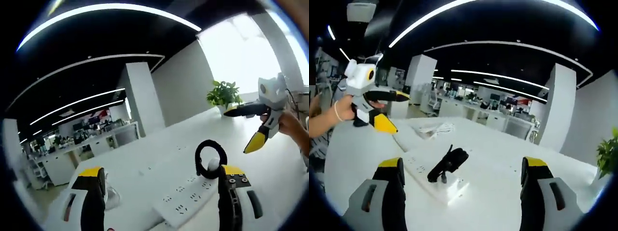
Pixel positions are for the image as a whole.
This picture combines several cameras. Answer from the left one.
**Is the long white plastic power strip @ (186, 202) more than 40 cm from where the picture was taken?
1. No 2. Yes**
1. No

